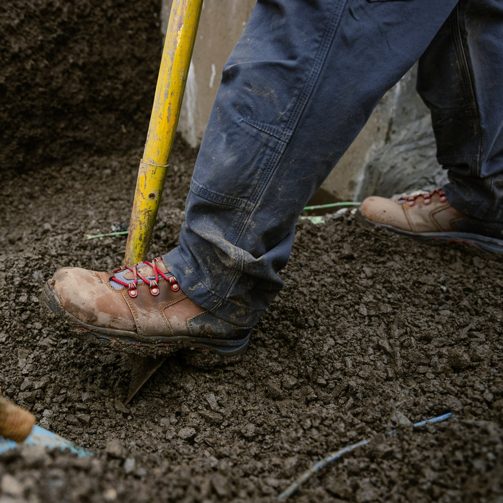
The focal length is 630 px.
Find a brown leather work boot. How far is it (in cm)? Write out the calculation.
Pixel: (140, 310)
Endpoints: (44, 285), (248, 338)
Apparent size = sqrt((248 - 44)**2 + (338 - 285)**2) = 211 px
Physical size ~ 29.9 cm
Depth = focal length * physical size / apparent size = 630 * 29.9 / 211 = 89.3 cm
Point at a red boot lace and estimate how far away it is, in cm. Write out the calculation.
Pixel: (145, 279)
Endpoints: (110, 276), (176, 280)
Apparent size = sqrt((176 - 110)**2 + (280 - 276)**2) = 66 px
Physical size ~ 9.4 cm
Depth = focal length * physical size / apparent size = 630 * 9.4 / 66 = 89.7 cm
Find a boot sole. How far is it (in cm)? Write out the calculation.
Pixel: (142, 342)
Endpoints: (42, 301), (241, 354)
Apparent size = sqrt((241 - 42)**2 + (354 - 301)**2) = 206 px
Physical size ~ 29.3 cm
Depth = focal length * physical size / apparent size = 630 * 29.3 / 206 = 89.6 cm
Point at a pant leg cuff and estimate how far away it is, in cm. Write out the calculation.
Pixel: (206, 292)
Endpoints: (162, 256), (251, 327)
Apparent size = sqrt((251 - 162)**2 + (327 - 256)**2) = 114 px
Physical size ~ 16.0 cm
Depth = focal length * physical size / apparent size = 630 * 16.0 / 114 = 88.4 cm
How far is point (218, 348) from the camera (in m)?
0.931
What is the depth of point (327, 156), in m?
0.806
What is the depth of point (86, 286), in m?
0.877
